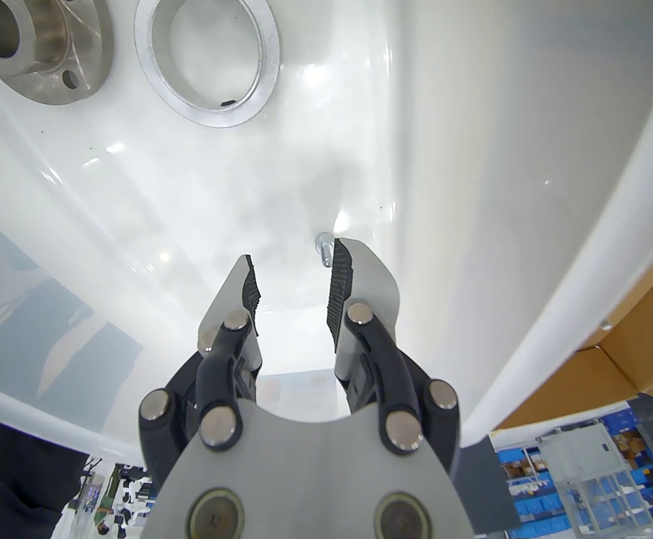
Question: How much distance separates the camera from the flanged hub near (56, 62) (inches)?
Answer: 3.1 inches

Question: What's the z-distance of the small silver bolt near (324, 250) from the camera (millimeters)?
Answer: 145 millimeters

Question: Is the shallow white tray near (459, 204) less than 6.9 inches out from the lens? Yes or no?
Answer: Yes

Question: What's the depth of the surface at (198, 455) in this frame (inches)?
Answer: 2.1 inches

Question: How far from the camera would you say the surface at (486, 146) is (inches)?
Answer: 4.4 inches

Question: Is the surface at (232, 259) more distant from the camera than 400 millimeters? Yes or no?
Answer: No

